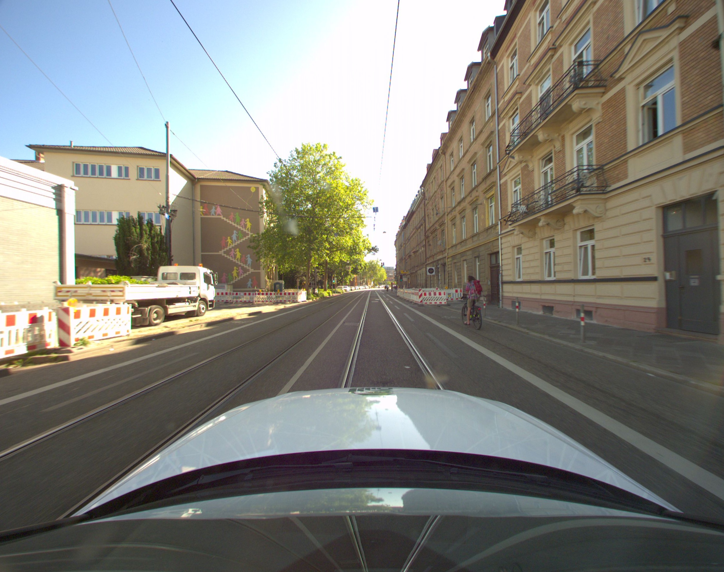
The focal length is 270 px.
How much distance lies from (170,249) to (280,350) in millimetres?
16167

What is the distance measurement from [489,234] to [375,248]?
29.3 meters

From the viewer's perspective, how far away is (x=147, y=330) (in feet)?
33.0

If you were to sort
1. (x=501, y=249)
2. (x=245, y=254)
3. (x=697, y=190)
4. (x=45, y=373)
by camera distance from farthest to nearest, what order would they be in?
1. (x=245, y=254)
2. (x=501, y=249)
3. (x=697, y=190)
4. (x=45, y=373)

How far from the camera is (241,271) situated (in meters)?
31.8

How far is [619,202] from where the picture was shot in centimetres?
828

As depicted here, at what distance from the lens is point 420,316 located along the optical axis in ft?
42.2

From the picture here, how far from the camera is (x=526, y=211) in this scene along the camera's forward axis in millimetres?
12470

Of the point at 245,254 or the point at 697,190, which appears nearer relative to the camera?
the point at 697,190

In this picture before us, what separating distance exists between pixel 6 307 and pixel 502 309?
20080mm

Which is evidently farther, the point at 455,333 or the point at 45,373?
the point at 455,333

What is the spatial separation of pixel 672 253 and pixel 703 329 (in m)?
1.95

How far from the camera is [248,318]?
1379cm

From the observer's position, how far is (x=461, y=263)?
23.2 meters

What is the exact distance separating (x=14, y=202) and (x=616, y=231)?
20098 millimetres

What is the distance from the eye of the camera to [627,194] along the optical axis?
8.01 m

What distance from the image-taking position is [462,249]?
22332mm

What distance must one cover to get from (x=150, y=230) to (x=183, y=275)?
17.5 feet

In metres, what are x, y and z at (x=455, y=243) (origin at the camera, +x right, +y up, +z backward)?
(7.93, 3.62, -24.23)

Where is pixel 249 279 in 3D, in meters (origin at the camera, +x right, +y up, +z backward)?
(-13.87, 0.52, -31.95)

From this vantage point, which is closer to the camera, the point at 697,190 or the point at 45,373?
the point at 45,373

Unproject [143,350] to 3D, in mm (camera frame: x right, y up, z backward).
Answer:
(-5758, -1687, -6985)

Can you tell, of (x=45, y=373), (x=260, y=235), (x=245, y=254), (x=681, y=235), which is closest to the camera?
(x=45, y=373)
